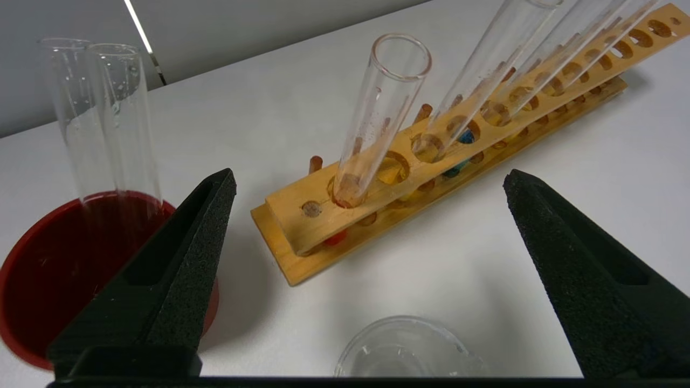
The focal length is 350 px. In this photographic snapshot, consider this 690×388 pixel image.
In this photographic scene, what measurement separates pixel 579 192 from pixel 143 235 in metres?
0.359

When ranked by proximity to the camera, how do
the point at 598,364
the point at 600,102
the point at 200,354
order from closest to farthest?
1. the point at 598,364
2. the point at 200,354
3. the point at 600,102

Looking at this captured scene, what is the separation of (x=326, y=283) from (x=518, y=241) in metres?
0.166

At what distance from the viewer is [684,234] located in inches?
12.37

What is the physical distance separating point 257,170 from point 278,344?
14.0 centimetres

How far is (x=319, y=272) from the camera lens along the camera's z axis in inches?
10.26

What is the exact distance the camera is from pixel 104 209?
7.01 inches

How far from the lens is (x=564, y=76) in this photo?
25.5 centimetres

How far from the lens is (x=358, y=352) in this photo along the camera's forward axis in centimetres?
23.8

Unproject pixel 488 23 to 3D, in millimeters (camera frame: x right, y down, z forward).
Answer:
(182, -208, 428)

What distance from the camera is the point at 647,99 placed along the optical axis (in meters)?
0.396

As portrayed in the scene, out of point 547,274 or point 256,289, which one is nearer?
point 547,274

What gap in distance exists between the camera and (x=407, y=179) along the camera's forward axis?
20.9 cm

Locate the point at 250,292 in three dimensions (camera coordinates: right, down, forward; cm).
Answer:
(-6.6, 7.3, 25.2)

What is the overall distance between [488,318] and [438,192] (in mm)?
104

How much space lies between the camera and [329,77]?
35.8 centimetres

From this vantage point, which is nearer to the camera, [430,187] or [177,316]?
[177,316]
